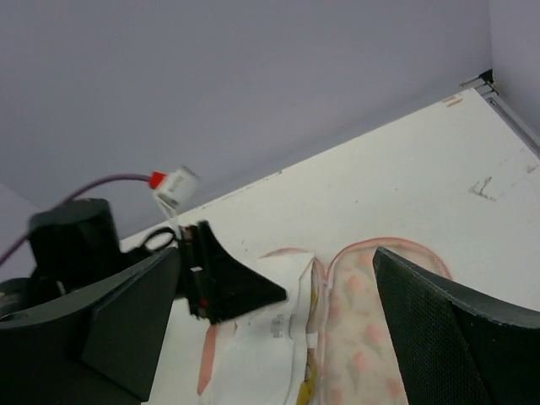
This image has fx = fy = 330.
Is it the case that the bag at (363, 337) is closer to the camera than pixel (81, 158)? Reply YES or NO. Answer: YES
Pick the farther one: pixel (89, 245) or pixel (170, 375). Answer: Pixel (170, 375)
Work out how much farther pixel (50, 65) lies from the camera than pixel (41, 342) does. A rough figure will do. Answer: 596 millimeters
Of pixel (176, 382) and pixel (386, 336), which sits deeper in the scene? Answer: Pixel (176, 382)
